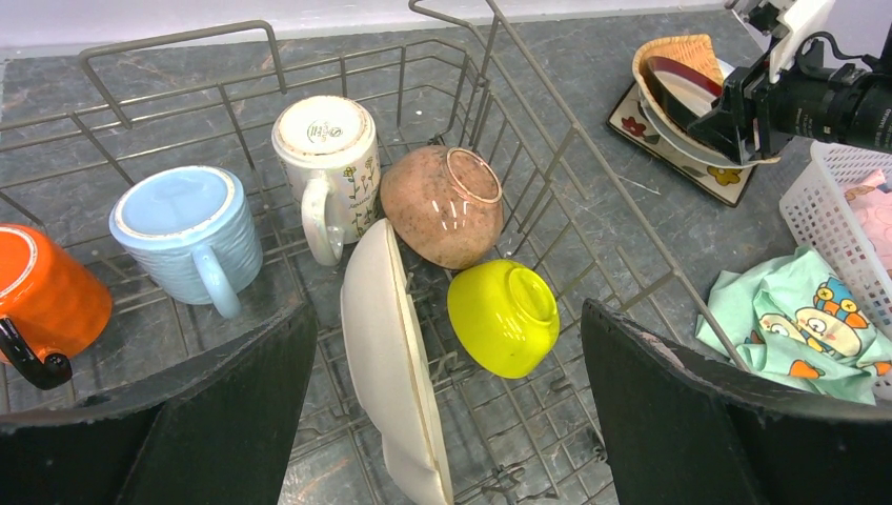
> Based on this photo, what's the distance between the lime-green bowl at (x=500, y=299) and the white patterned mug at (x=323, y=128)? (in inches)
Best guess: 8.2 inches.
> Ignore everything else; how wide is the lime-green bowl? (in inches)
Around 4.0 inches, I'd say.
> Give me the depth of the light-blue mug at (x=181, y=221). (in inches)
I'd estimate 14.0 inches.
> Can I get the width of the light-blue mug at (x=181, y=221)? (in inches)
Best guess: 4.7 inches.
